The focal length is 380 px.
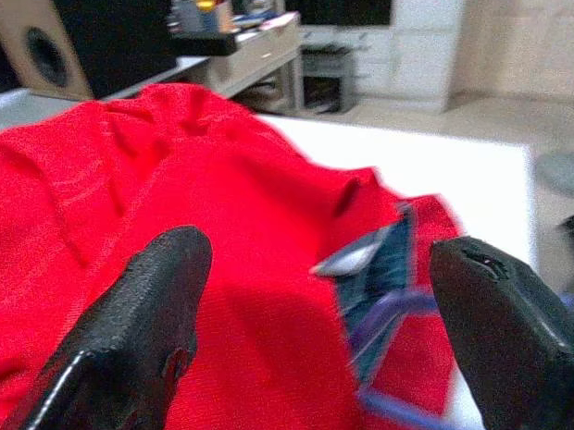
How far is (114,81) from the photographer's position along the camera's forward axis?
2.578ft

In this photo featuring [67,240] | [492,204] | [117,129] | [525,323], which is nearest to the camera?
[525,323]

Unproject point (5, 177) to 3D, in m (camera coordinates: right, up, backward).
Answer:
(-0.145, 0.020, -0.191)

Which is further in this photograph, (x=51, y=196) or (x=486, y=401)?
(x=51, y=196)

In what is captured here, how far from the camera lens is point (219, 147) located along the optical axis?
7.88 inches

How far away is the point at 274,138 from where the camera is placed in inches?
10.30

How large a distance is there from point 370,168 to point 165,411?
0.18 meters

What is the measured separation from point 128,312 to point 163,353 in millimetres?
12

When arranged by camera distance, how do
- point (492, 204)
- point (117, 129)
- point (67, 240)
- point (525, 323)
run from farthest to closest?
point (492, 204) > point (117, 129) > point (67, 240) > point (525, 323)

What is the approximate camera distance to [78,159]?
21.4cm

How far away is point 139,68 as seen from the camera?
0.82 meters

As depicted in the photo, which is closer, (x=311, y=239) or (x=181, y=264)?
(x=181, y=264)

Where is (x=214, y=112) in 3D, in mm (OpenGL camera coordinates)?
(-54, 76, -275)

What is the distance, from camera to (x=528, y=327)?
63 millimetres

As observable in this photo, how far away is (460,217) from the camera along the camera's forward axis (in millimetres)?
349

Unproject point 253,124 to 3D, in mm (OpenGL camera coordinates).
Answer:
(-25, 65, -270)

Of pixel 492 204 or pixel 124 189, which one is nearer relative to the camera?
pixel 124 189

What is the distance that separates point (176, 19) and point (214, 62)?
0.15 meters

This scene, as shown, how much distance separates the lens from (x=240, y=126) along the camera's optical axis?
26.0cm

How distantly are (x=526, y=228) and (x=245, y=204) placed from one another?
27.3 centimetres

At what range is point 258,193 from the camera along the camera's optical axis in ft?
0.66

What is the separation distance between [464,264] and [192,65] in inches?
37.19

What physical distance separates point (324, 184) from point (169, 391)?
0.15 meters
